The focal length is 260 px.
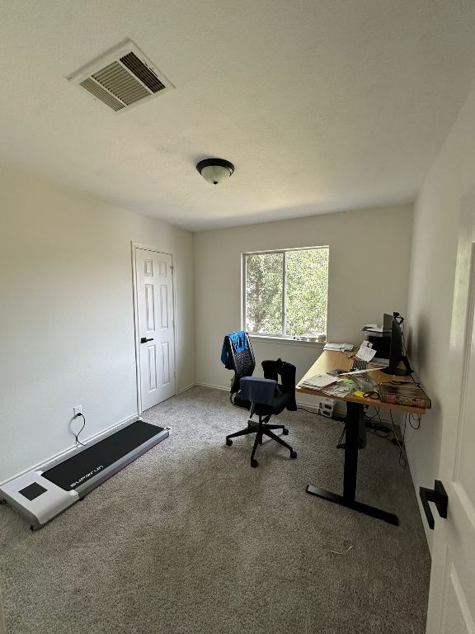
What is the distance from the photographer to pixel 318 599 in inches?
52.2

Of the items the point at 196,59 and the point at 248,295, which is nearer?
the point at 196,59

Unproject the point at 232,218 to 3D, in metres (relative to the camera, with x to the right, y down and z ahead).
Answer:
(-0.06, -1.30, 3.45)

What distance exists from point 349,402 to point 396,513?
0.86 meters

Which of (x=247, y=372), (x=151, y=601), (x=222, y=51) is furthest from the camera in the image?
(x=247, y=372)

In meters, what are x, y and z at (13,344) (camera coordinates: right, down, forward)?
(-1.84, 0.23, 2.15)

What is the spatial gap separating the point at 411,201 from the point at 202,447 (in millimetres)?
3404

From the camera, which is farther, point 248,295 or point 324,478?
point 248,295

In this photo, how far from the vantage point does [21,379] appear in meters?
2.20

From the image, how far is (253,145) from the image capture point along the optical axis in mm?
1747

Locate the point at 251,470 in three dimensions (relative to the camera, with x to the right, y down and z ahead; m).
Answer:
(0.12, 1.34, 2.28)

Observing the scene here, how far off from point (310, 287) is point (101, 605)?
3.35 m

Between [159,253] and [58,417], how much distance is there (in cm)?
222

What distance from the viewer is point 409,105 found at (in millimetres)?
1354

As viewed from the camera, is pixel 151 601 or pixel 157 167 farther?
pixel 157 167

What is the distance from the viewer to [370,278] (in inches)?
123

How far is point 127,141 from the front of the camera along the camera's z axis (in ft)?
5.60

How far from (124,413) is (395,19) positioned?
371 centimetres

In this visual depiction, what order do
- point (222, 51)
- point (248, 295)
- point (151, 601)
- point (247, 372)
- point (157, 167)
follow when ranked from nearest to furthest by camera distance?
1. point (222, 51)
2. point (151, 601)
3. point (157, 167)
4. point (247, 372)
5. point (248, 295)

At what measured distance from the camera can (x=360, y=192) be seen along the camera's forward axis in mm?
2564

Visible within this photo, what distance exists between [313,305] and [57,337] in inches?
117

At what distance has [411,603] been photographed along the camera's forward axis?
4.29ft

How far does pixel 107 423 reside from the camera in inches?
116
